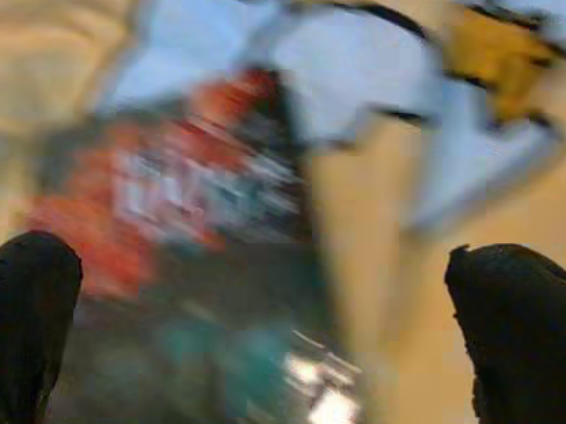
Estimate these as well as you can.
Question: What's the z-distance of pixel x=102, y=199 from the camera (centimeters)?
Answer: 24.4 cm.

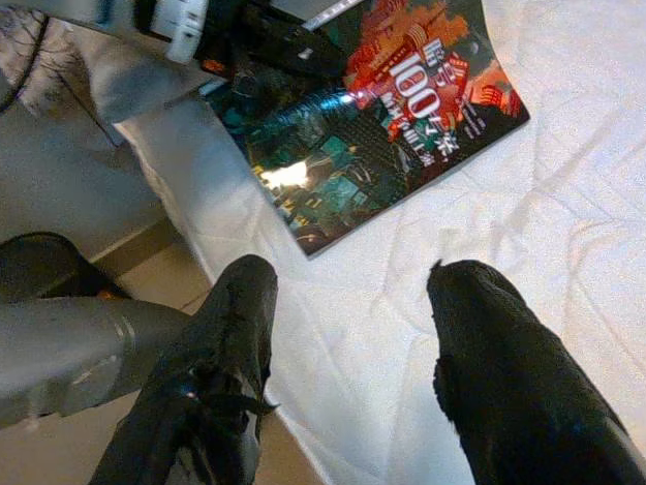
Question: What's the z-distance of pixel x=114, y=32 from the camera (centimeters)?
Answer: 22.6 cm.

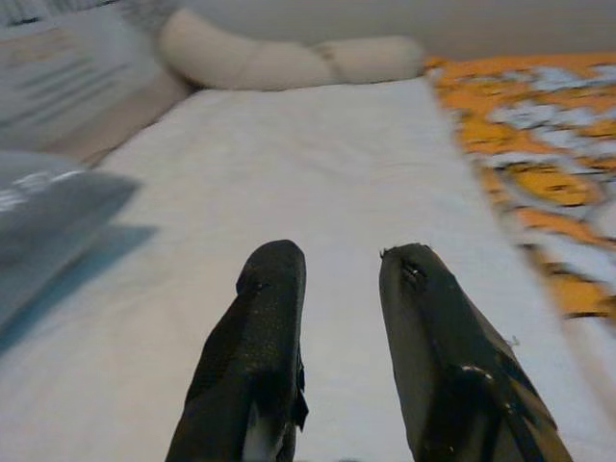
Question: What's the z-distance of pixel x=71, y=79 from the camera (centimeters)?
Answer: 76.7 cm.

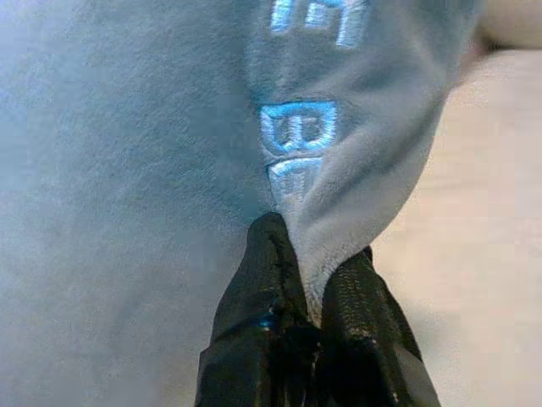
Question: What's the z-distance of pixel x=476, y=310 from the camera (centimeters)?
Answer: 31.0 cm.

